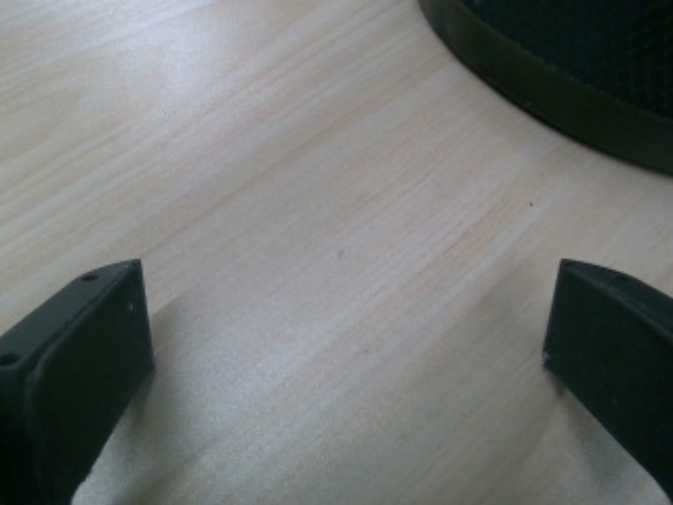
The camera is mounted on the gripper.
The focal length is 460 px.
whats closer to the camera the point at [568, 352] or the point at [47, 133]
the point at [568, 352]
Could you estimate how far the point at [211, 316] is from the camera?
11.4cm
Camera-to-point at [337, 346] range?
11.3cm
Quick check: how far is the point at [30, 200] from the point at [354, 356]?
10.0cm
At what distance from the camera does the point at [354, 356] appear?
11.3cm
